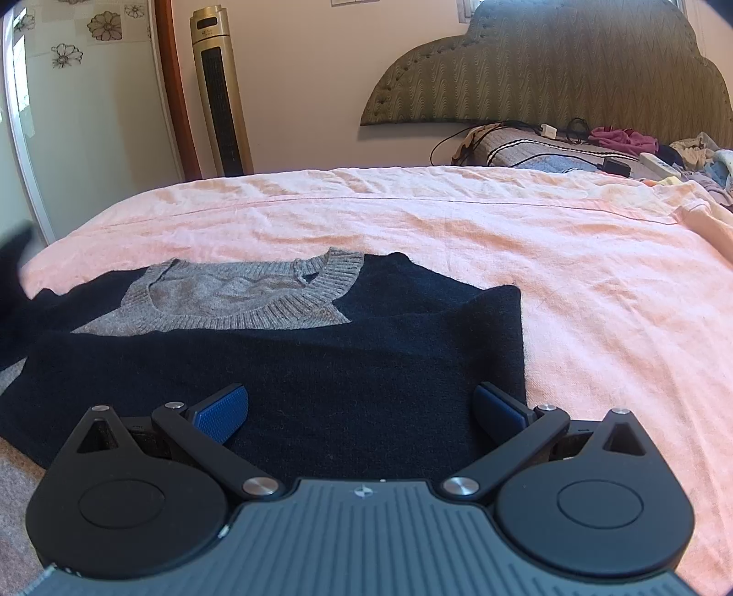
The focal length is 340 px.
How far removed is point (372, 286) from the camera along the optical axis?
8.43 inches

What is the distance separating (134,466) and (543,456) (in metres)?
0.094

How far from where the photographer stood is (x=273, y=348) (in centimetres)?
14.9

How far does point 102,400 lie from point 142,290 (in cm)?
13.9

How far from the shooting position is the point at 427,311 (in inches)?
7.38

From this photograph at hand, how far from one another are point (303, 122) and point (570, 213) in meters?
1.081

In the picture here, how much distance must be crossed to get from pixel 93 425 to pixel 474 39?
127.9cm

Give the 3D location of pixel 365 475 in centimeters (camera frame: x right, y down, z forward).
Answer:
(0.1, 5.7, 10.5)

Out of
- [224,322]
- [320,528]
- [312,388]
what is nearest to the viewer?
[320,528]

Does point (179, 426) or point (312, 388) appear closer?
point (179, 426)

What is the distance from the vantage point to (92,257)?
33.5cm

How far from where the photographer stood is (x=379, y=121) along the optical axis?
1062 mm

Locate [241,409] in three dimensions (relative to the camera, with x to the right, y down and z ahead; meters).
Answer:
(-0.046, 0.039, 0.119)

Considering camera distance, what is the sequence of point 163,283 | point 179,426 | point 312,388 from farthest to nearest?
point 163,283, point 312,388, point 179,426

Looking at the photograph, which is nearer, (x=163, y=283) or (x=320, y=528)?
(x=320, y=528)

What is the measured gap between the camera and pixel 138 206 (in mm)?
487

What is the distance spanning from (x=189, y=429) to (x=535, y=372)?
14.7 cm

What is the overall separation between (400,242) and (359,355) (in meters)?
0.143

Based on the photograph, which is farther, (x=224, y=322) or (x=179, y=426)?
(x=224, y=322)

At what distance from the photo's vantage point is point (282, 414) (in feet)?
0.411

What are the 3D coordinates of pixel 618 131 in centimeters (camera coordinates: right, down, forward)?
(89.5, -61.0, 82.0)

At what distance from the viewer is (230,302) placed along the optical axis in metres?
0.218

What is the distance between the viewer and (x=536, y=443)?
7.0cm
